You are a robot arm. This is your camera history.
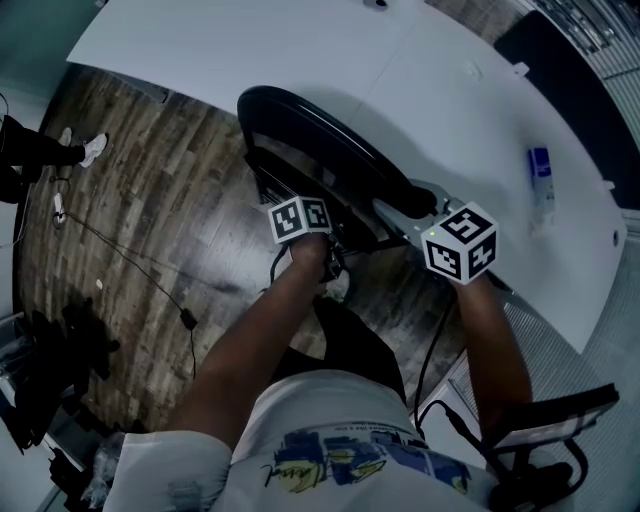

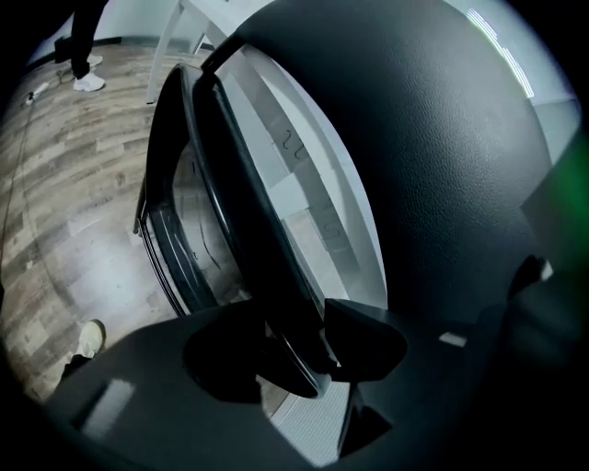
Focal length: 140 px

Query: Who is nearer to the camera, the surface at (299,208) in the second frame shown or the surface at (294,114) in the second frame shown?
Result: the surface at (294,114) in the second frame shown
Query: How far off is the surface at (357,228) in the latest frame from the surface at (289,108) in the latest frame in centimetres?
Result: 14.2cm
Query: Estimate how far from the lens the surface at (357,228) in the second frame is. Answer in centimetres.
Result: 13.3cm
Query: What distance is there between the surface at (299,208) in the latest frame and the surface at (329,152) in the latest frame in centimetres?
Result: 8.4cm
